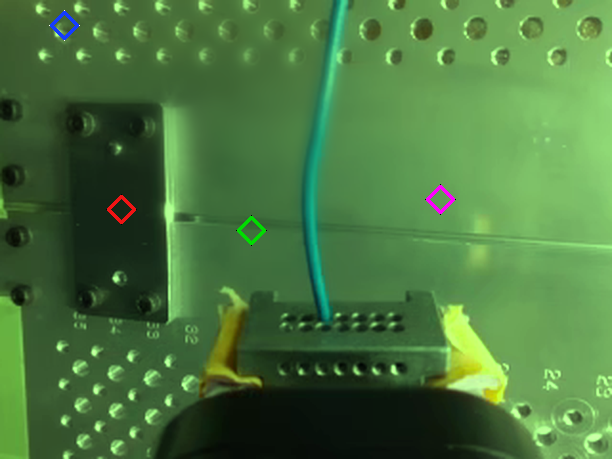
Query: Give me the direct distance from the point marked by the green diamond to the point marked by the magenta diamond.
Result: 83 mm
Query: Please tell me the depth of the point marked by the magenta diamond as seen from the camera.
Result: 230 mm
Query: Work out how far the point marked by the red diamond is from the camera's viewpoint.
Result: 268 mm
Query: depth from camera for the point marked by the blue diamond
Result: 266 mm
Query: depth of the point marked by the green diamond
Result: 256 mm
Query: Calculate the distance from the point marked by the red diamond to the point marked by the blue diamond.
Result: 85 mm
